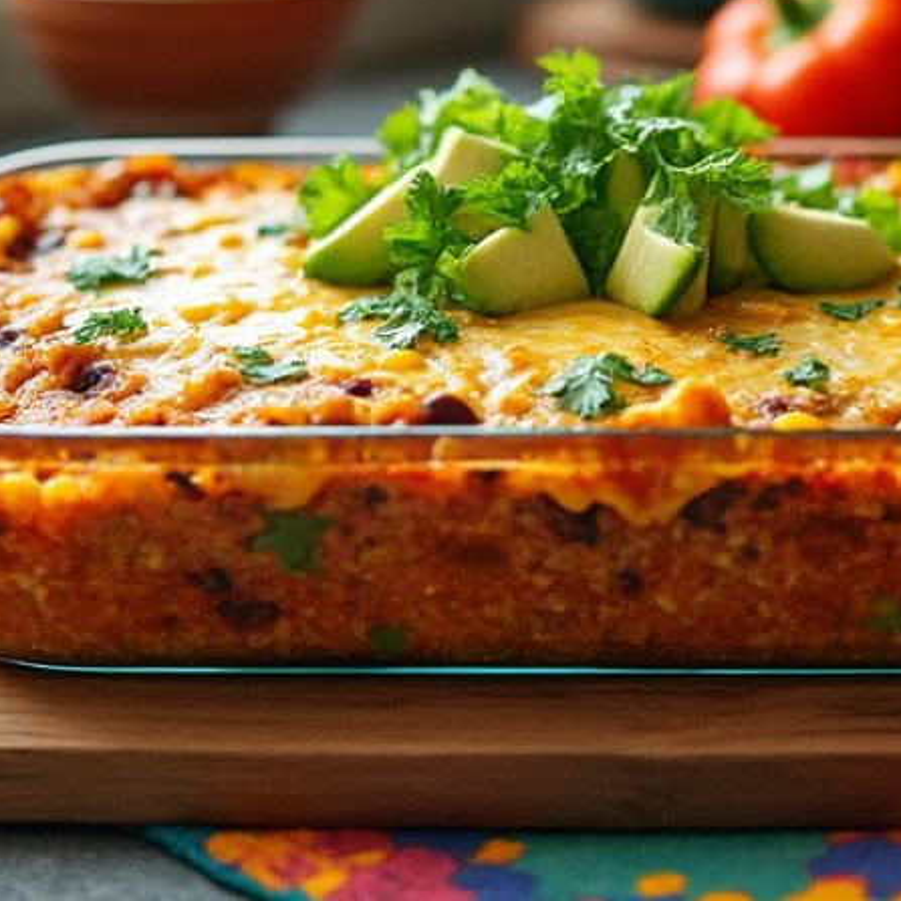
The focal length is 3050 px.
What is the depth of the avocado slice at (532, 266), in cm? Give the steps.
Edges: (466, 303), (573, 249)
Real size ≈ 2.9 cm
Size in pixels = √((573 − 466)² + (303 − 249)²) = 120 px
Depth = focal length × real size ÷ size in pixels = 3050 × 2.9 ÷ 120 = 73.7 cm
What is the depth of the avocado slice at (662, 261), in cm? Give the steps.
Edges: (669, 209), (627, 307)
Real size ≈ 2.6 cm
Size in pixels = √((669 − 627)² + (307 − 209)²) = 107 px
Depth = focal length × real size ÷ size in pixels = 3050 × 2.6 ÷ 107 = 74.1 cm
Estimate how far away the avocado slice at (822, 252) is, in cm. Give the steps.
Edges: (747, 233), (897, 261)
Real size ≈ 3.9 cm
Size in pixels = √((897 − 747)² + (261 − 233)²) = 153 px
Depth = focal length × real size ÷ size in pixels = 3050 × 3.9 ÷ 153 = 77.7 cm
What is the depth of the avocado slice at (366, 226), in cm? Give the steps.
Edges: (325, 280), (493, 139)
Real size ≈ 5.6 cm
Size in pixels = √((493 − 325)² + (280 − 139)²) = 219 px
Depth = focal length × real size ÷ size in pixels = 3050 × 5.6 ÷ 219 = 78.0 cm
